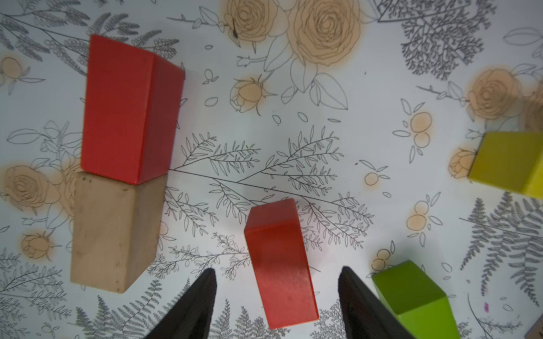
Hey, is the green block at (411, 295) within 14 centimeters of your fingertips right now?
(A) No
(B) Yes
(B)

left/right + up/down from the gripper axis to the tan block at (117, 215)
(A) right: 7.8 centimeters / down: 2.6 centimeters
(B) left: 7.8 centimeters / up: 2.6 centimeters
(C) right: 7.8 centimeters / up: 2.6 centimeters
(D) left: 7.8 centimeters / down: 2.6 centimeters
(B)

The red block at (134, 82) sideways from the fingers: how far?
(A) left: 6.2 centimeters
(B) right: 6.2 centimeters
(A)

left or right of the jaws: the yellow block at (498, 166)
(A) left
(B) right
(B)

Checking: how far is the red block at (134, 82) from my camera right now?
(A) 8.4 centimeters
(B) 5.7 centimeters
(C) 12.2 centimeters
(A)

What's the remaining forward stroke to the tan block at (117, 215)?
1.2 centimeters.

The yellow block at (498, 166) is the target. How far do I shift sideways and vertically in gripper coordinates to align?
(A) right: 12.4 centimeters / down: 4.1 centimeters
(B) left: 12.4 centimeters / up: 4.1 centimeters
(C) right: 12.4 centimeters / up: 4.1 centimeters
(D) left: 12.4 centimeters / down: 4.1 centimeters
(C)

